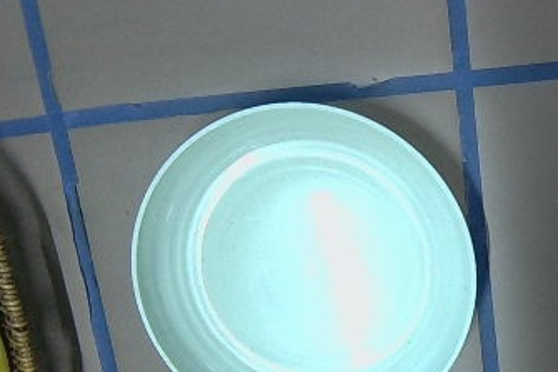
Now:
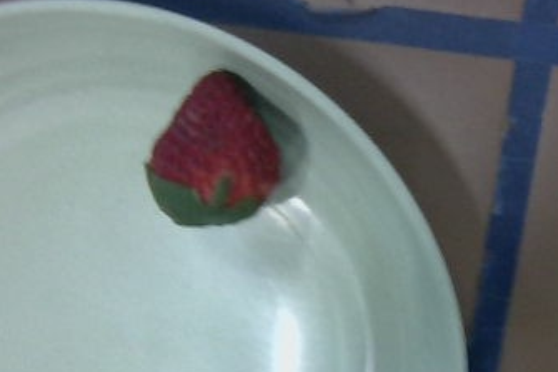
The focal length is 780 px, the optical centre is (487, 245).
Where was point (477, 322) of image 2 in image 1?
[467, 215]
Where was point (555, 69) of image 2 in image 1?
[474, 89]
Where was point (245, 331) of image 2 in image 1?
[359, 244]
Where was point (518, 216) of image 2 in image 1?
[474, 160]
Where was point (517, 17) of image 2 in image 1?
[451, 69]
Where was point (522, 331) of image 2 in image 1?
[489, 214]
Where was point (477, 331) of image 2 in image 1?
[468, 220]
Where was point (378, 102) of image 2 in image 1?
[398, 122]
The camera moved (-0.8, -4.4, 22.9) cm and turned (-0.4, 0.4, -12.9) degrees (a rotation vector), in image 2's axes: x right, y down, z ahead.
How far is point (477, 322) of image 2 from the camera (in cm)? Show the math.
In image 1: (467, 215)
Lens distortion: small
With the camera's turn undone = (467, 215) rotated by (0.4, -0.4, 12.9) degrees = (469, 205)
Shift in y = 205 - 322 = -117 px
Pixels from centre = 205 - 245 = -40 px
Depth = (focal length × move down - pixels from centre × move ahead) / shift = (780 × (-4.4) - (-40) × 22.9) / (-117) = (-3432 - (-916)) / (-117) = -2516 / (-117) = 21.5 cm
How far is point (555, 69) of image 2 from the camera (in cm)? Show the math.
In image 1: (474, 89)
Lens distortion: small
With the camera's turn undone = (474, 89) rotated by (0.4, -0.4, 12.9) degrees = (504, 84)
Shift in x = 504 - 555 = -51 px
Pixels from centre = 504 - 487 = 17 px
Depth = (focal length × move right - pixels from centre × move ahead) / shift = (780 × (-0.8) - 17 × 22.9) / (-51) = (-624 - 389.3) / (-51) = -1013.3 / (-51) = 19.9 cm
